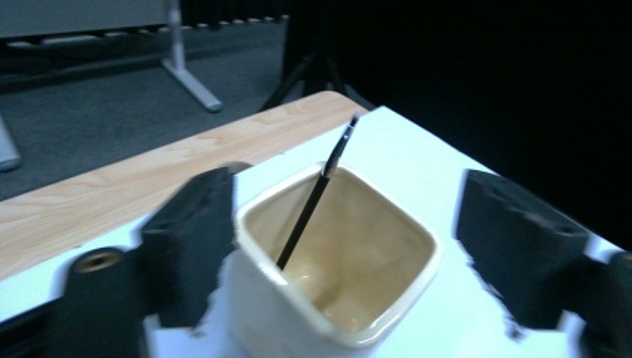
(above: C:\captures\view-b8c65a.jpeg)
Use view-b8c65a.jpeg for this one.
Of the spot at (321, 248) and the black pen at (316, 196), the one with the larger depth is the spot at (321, 248).
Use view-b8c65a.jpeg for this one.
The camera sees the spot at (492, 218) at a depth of 0.081 m.
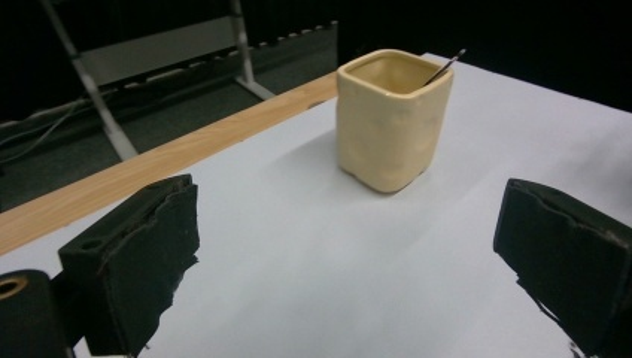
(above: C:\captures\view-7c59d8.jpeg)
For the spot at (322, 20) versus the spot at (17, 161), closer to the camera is the spot at (17, 161).
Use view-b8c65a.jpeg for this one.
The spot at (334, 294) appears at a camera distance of 0.239 m.
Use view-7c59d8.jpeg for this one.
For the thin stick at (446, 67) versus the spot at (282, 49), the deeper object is the spot at (282, 49).
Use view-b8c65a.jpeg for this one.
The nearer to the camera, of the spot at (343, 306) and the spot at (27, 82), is the spot at (343, 306).
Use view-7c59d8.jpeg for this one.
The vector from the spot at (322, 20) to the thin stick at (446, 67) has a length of 2.624 m.
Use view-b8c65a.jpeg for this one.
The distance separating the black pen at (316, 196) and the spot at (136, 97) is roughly 1.525 m.
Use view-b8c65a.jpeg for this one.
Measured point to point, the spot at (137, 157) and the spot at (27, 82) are 1.501 m apart.
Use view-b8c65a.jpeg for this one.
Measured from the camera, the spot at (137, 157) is 0.342 m away.
